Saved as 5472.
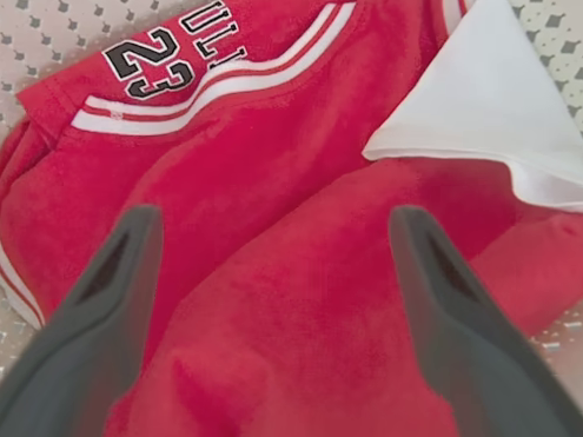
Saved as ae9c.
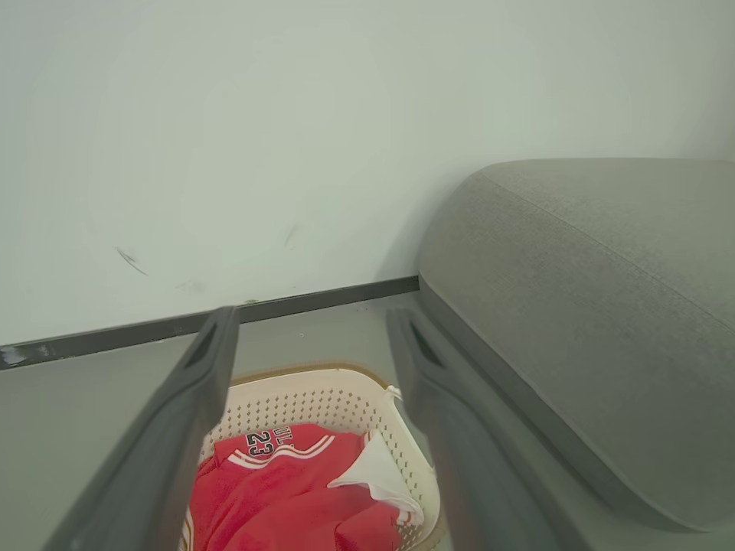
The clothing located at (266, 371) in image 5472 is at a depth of 20cm.
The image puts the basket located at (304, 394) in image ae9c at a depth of 49cm.
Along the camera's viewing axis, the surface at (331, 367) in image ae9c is 47cm out.
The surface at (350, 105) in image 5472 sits 26cm from the camera.
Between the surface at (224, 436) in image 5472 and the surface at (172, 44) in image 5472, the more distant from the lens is the surface at (172, 44) in image 5472.
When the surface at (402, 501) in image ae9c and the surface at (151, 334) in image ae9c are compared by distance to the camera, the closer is the surface at (402, 501) in image ae9c.
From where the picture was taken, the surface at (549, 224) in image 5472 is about 21cm away.
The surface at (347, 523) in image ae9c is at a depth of 36cm.
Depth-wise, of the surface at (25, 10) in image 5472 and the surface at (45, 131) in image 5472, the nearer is the surface at (25, 10) in image 5472.
